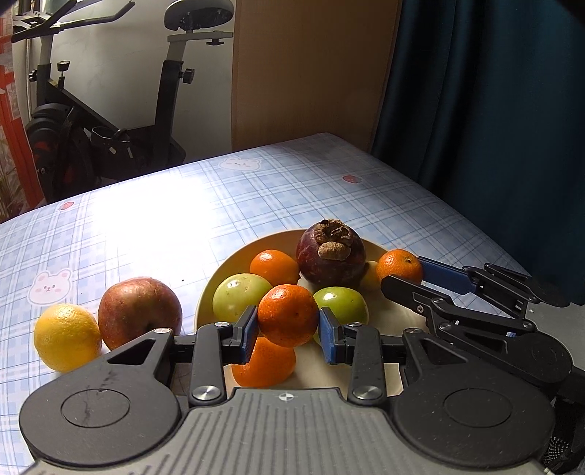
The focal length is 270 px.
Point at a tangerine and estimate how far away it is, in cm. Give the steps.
Pixel: (287, 310)
Endpoints: (288, 284), (288, 347)
Apparent size = 347 - 284 = 63 px
Real size ~ 3.4 cm
Depth = focal length * real size / apparent size = 270 * 3.4 / 63 = 14.6 cm
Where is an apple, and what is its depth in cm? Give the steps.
Pixel: (240, 291)
Endpoints: (213, 313), (261, 277)
Apparent size = sqrt((261 - 213)**2 + (313 - 277)**2) = 60 px
Real size ~ 4.6 cm
Depth = focal length * real size / apparent size = 270 * 4.6 / 60 = 20.7 cm
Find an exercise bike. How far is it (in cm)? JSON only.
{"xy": [78, 149], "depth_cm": 79.9}
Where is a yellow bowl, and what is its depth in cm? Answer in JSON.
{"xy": [388, 317], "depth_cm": 23.3}
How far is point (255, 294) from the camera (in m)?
0.193
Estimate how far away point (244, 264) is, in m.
0.245
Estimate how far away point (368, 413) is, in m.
0.056
